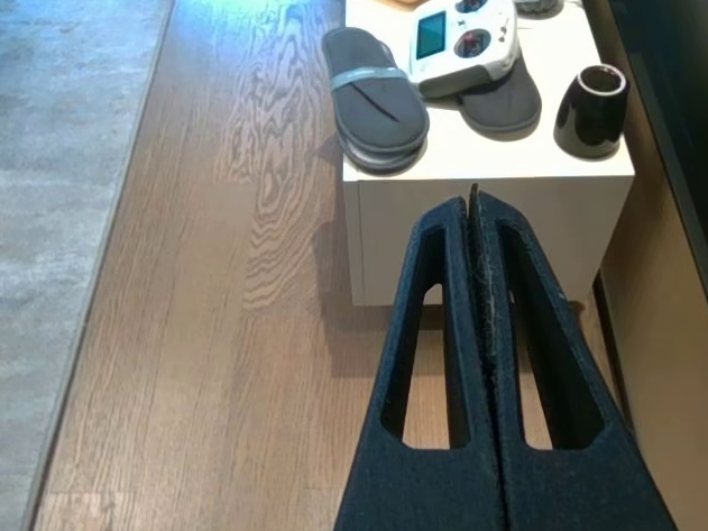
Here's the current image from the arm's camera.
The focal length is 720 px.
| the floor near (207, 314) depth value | 51 in |
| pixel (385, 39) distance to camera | 42 in |
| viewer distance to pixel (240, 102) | 64 in |
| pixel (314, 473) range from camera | 44 in |
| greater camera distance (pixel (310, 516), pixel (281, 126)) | Pixel (281, 126) |
